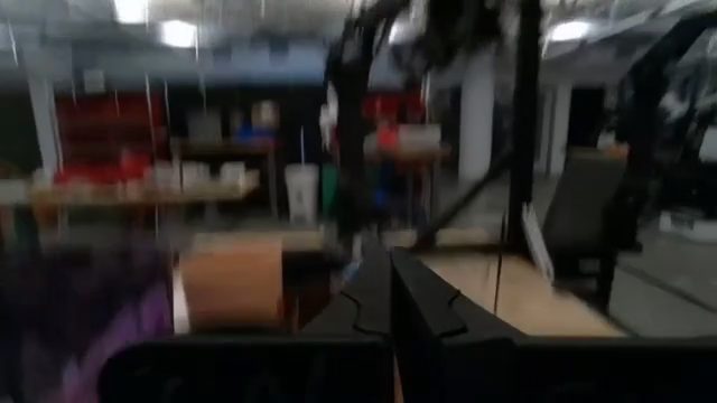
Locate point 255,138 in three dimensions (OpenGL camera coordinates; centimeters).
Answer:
(-142.0, 90.0, -489.2)

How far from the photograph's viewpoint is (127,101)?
4.502 metres

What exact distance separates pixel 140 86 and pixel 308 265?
519.1 centimetres

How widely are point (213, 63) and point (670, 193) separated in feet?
18.876

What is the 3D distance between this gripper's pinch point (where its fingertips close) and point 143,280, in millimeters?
151

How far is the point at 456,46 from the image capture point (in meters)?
0.429

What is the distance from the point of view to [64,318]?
0.551ft

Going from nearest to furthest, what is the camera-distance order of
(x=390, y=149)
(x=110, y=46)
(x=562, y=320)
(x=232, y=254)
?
(x=232, y=254), (x=562, y=320), (x=390, y=149), (x=110, y=46)

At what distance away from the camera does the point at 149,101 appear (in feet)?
14.996

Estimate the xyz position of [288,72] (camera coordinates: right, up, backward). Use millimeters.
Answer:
(-963, 1759, -4793)

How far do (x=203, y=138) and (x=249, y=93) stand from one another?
849 millimetres

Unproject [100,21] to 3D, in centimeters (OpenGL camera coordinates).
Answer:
(-313.2, 219.9, -430.4)

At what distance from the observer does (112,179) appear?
103.32 inches

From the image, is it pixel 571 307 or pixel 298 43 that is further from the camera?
pixel 298 43

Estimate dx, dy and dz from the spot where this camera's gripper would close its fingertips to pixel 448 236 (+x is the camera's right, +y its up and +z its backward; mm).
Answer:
(207, -60, -793)

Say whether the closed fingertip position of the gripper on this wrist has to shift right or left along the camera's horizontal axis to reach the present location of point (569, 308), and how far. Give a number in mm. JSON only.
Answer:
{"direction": "right", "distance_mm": 313}

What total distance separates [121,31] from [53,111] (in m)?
1.278

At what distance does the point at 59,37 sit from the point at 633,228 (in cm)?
576.6

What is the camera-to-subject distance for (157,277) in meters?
0.201

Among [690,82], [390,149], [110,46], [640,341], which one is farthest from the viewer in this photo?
[110,46]

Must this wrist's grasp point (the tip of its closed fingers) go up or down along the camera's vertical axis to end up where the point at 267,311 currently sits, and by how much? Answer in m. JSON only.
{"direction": "down", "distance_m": 0.061}

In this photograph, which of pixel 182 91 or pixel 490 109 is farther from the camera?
pixel 490 109

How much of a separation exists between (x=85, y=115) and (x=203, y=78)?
1.481 meters

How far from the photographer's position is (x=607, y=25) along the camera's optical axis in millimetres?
4428

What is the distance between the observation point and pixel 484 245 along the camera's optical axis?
825mm

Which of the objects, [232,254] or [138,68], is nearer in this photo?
[232,254]

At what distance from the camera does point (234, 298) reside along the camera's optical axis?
0.841 feet
